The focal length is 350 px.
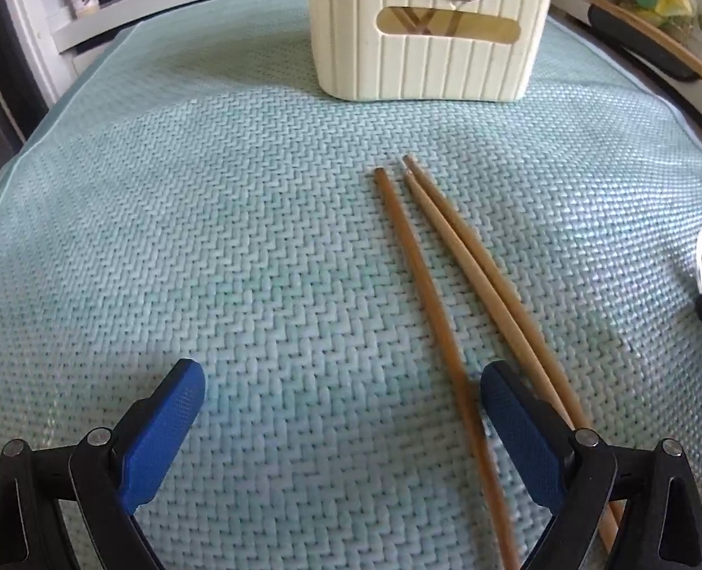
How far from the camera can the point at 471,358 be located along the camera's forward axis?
0.119 meters

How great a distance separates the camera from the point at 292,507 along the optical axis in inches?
3.69

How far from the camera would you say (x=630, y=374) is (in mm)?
110

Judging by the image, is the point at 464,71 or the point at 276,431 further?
the point at 464,71

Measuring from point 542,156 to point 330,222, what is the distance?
138mm

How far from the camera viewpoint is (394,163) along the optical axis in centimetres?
17.4

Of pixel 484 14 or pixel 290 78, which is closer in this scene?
pixel 484 14

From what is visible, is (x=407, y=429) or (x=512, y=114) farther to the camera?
(x=512, y=114)

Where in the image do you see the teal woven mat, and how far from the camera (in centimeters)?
(173,230), 15.1 centimeters

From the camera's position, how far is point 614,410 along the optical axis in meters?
0.103

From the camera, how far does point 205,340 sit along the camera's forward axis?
12.3 centimetres

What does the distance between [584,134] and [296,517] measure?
0.958ft

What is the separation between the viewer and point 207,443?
0.103 metres

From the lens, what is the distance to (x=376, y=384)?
0.116 metres

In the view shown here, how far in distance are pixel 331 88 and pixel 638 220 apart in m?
0.216

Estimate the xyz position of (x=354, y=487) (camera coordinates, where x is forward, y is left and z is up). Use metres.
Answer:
(0.098, -0.002, -0.065)

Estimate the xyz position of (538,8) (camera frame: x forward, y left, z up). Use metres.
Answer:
(0.145, -0.124, 0.175)

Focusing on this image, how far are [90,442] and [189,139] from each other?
18.6cm

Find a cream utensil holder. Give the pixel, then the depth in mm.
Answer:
(428, 61), 182 mm
